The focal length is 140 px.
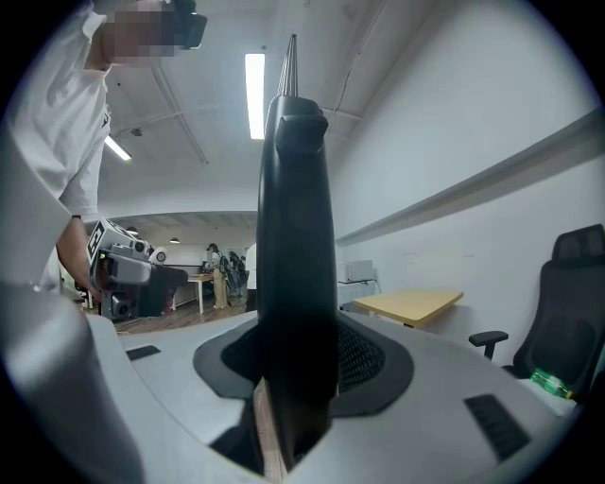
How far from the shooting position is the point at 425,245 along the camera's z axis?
1153 mm

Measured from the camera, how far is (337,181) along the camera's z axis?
9.049 ft

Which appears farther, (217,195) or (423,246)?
(217,195)

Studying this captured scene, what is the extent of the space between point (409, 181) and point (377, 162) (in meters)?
0.61

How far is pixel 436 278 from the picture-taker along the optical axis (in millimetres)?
1026

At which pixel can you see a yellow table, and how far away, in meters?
[407,303], 0.814 meters

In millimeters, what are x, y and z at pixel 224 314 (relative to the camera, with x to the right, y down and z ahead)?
(-1747, 1585, 2693)

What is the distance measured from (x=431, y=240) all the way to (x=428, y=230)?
10.4 centimetres

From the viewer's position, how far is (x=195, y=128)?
1819mm

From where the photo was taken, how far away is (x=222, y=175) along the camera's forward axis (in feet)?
9.70

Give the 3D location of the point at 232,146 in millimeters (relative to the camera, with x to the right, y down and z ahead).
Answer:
(-1542, -2023, 2528)

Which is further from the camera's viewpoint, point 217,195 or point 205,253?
point 205,253

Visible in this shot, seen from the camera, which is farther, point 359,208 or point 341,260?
point 341,260

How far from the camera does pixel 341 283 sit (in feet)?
6.11

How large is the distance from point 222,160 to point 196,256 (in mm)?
3882

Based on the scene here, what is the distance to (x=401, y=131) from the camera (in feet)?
3.75

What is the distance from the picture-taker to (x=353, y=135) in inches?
80.79

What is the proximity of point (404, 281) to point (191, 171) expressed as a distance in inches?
184.89
